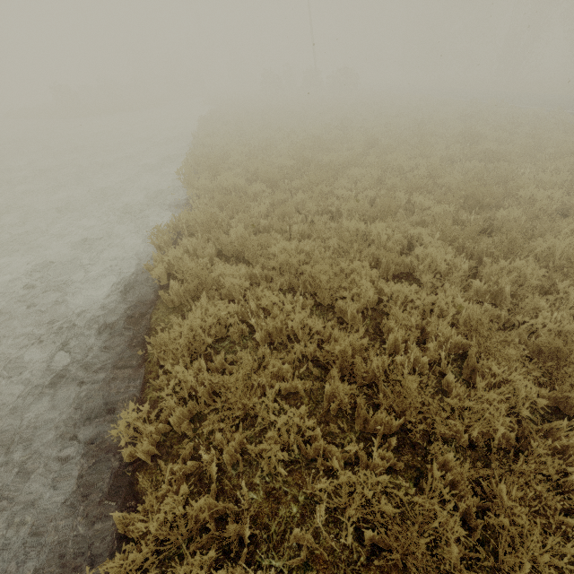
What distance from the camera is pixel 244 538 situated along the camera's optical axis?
2203 mm

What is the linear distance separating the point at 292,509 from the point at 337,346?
4.92ft

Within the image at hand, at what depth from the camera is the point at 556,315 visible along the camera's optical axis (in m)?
3.53

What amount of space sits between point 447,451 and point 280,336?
2.22 meters

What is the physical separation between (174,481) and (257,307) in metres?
2.27

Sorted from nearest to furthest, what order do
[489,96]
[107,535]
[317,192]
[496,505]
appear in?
[496,505], [107,535], [317,192], [489,96]

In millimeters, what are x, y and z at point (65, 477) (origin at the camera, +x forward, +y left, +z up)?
(2783, 2144, -1848)

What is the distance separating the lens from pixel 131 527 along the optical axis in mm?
2010

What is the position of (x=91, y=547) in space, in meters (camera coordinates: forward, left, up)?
(2.34, 1.59, -2.13)

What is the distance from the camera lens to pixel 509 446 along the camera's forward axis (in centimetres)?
271

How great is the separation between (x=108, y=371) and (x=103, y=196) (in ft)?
26.4

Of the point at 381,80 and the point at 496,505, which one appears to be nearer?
the point at 496,505

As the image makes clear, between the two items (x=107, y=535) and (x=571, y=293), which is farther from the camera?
(x=571, y=293)

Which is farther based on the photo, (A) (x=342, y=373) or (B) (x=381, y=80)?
(B) (x=381, y=80)

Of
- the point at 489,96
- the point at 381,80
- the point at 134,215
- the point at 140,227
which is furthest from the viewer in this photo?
the point at 381,80

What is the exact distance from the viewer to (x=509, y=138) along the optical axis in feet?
36.4

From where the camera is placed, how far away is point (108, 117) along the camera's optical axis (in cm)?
2795

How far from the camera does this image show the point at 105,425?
3.15 m

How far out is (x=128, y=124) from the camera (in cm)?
2384
